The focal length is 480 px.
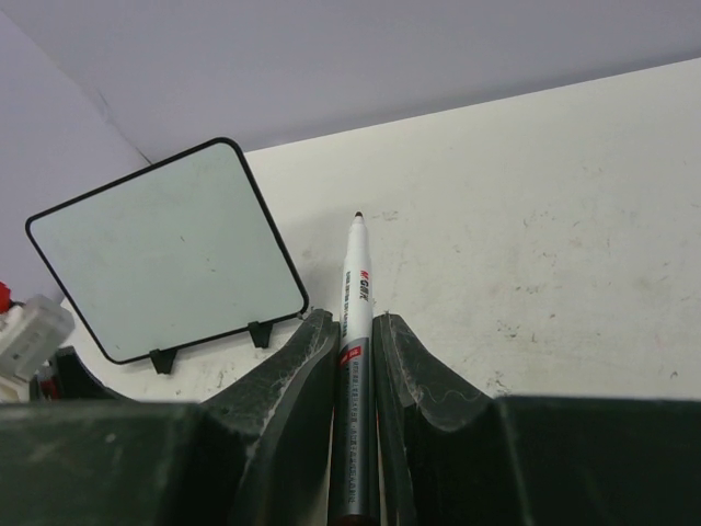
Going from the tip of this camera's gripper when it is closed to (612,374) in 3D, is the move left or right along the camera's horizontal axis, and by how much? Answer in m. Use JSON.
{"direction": "right", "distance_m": 0.215}

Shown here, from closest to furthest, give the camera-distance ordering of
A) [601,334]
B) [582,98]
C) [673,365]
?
[673,365], [601,334], [582,98]

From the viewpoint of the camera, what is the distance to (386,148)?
0.715 metres

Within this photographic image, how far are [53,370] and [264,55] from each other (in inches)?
22.21

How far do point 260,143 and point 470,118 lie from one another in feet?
1.314

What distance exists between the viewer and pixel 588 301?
430mm

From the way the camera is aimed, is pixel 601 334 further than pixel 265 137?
No

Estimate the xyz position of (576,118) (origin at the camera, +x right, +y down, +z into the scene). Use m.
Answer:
(0.284, -0.181, 0.584)

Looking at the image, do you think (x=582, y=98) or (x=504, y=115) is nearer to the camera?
(x=582, y=98)

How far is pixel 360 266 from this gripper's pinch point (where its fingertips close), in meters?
0.020

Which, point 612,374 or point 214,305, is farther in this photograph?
point 214,305

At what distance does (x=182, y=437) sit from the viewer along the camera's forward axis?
0.031 m

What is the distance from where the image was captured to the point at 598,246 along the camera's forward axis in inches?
18.16

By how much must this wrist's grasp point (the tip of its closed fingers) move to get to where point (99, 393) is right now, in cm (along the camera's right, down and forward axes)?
(-19.0, 8.0, 21.0)

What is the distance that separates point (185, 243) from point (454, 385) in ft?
1.625

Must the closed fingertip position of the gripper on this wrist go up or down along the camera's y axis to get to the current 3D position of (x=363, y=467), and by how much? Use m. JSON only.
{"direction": "down", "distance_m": 0.023}

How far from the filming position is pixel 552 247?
19.01 inches

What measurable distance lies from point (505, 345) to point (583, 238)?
0.468 feet

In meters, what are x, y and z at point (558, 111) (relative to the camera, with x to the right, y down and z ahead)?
(0.270, -0.197, 0.606)

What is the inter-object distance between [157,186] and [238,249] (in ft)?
0.355

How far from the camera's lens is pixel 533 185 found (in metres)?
0.546

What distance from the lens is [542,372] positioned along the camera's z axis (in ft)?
1.341

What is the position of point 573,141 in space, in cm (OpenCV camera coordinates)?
(26.9, -14.6, 56.2)

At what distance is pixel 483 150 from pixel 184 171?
372 mm

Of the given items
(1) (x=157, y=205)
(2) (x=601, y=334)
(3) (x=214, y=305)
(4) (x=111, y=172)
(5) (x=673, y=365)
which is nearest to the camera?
(5) (x=673, y=365)

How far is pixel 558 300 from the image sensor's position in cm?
44.5

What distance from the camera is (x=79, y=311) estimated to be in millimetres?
604
